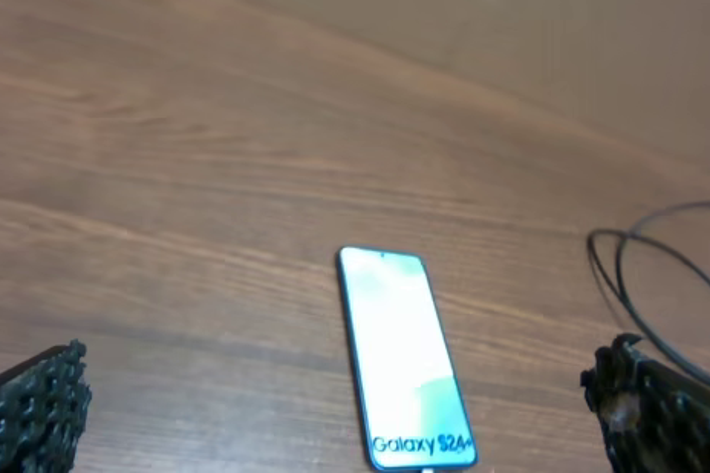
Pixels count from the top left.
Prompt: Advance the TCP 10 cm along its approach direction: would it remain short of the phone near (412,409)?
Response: yep

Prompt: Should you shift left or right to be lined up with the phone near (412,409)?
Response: The side of the gripper that the phone near (412,409) is on is the right.

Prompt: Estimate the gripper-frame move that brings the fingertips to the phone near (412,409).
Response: In the tool frame, the offset from the fingertips to the phone near (412,409) is 5.7 cm right, 19.0 cm down and 15.6 cm forward.

